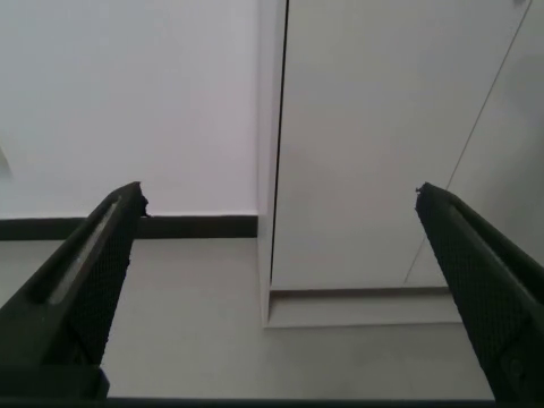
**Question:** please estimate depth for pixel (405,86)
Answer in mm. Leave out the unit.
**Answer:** 395

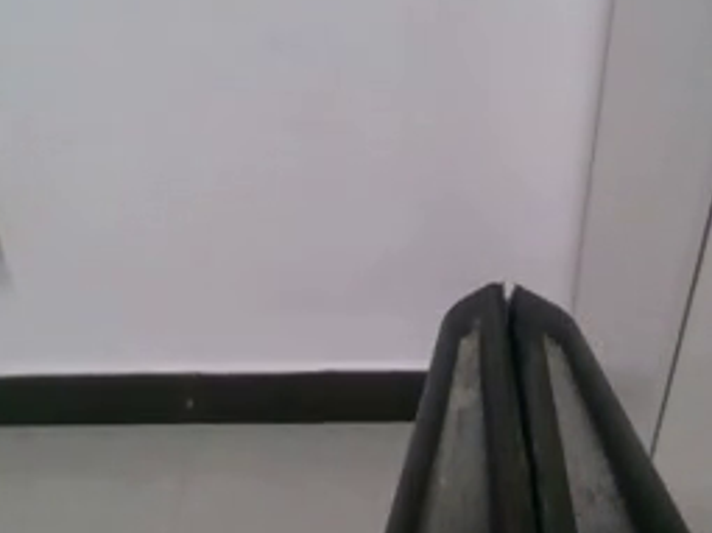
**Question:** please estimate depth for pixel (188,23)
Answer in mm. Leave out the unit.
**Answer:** 666

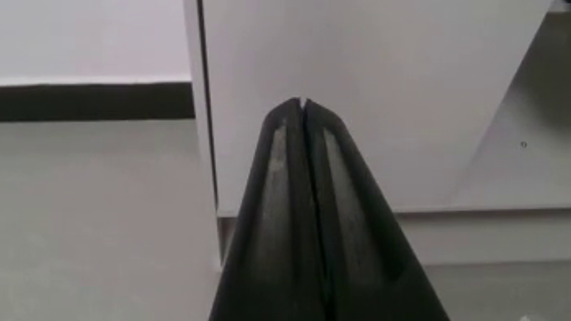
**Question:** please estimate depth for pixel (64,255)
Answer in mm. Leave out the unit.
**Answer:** 588

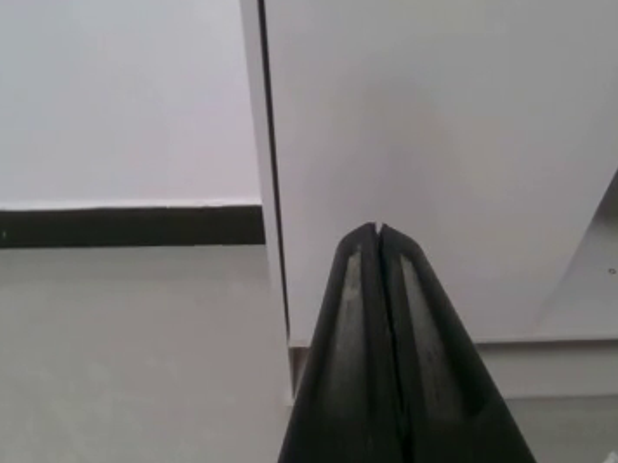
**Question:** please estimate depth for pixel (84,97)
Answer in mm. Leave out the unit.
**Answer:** 589

